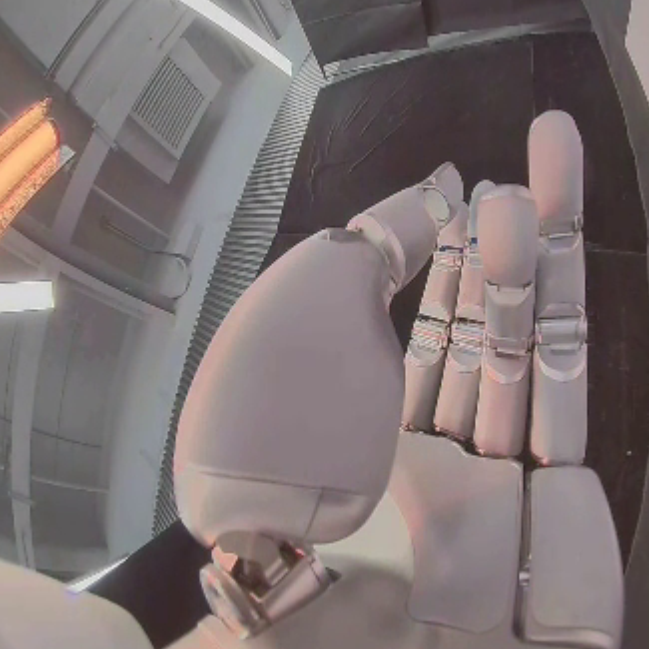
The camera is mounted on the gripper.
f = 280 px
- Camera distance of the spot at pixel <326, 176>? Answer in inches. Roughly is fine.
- 39in.
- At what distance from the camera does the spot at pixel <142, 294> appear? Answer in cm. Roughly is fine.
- 144cm.
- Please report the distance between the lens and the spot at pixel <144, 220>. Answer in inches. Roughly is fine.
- 59in.
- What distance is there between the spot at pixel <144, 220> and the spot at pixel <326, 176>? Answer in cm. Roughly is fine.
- 127cm.
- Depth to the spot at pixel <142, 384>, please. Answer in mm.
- 1404mm.
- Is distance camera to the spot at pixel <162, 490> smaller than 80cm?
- No.
